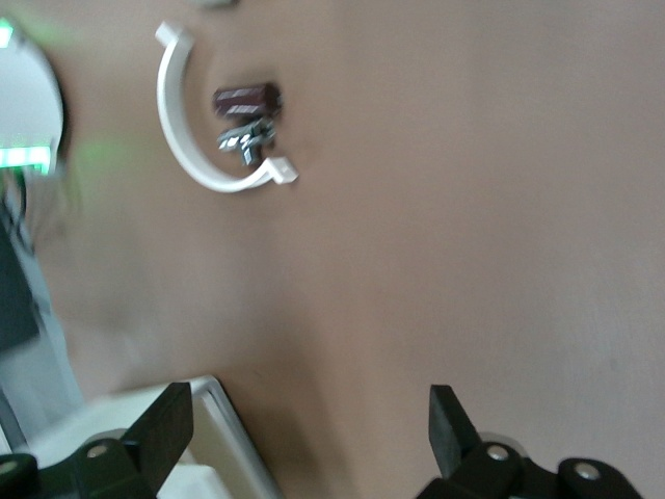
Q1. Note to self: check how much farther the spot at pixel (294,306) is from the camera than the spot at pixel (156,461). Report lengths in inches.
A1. 12.7

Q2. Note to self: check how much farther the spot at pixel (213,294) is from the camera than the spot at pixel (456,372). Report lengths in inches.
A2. 5.4

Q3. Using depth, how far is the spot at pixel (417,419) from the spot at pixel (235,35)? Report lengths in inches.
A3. 16.2

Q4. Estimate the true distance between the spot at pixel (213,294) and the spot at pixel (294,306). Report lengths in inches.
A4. 4.9

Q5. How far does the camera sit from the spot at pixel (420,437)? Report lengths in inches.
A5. 16.3

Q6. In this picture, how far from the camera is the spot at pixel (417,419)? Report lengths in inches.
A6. 16.1

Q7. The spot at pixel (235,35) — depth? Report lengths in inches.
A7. 14.6

